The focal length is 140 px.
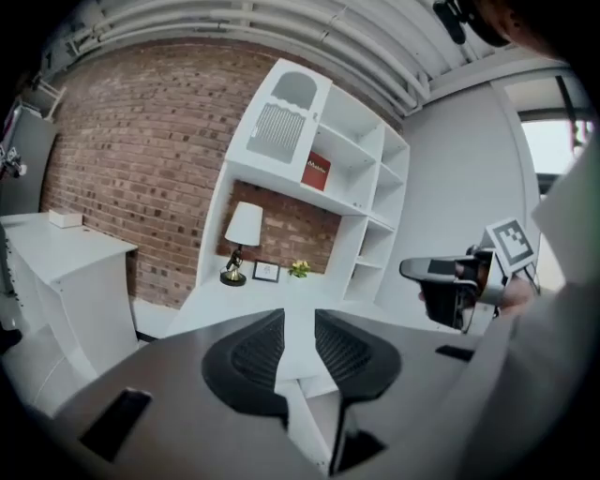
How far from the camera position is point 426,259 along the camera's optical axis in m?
0.16

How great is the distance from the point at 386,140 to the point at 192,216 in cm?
136.2

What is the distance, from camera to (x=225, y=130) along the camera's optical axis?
0.67m

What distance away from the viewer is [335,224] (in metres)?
1.00

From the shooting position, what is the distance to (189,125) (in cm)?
59.1

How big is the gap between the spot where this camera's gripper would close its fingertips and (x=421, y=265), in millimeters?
168

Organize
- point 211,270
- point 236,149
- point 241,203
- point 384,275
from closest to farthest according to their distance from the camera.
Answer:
1. point 236,149
2. point 241,203
3. point 211,270
4. point 384,275

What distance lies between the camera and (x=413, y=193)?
1047 mm

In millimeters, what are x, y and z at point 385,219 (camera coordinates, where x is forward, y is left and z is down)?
(768, -513, -115)

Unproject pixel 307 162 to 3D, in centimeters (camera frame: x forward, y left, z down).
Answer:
(71.3, -4.5, -41.5)

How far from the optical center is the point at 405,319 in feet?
2.94

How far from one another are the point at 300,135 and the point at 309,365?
31.27 inches

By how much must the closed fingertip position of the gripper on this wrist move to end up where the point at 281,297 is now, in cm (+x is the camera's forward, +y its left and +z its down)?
(53.6, 9.4, 22.7)

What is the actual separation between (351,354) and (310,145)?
0.65 m

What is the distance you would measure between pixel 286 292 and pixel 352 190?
0.72 m

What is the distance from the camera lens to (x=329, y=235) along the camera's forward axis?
39.46 inches

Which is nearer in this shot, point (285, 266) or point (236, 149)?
point (236, 149)

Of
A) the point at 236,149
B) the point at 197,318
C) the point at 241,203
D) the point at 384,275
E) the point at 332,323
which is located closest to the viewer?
the point at 332,323

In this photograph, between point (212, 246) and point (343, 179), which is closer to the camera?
point (212, 246)

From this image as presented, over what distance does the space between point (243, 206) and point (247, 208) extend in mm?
23

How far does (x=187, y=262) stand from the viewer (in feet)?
2.37

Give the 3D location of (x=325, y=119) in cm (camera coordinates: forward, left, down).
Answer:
(77.8, -17.5, -80.4)

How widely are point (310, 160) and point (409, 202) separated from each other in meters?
1.01

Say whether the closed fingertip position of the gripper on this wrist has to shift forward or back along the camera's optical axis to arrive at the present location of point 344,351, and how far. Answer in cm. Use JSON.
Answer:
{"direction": "back", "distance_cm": 3.9}

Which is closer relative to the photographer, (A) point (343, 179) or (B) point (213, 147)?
(B) point (213, 147)

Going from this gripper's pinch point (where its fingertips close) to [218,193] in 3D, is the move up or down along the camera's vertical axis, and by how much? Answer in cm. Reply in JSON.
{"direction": "up", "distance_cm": 22.6}

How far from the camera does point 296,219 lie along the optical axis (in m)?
0.90
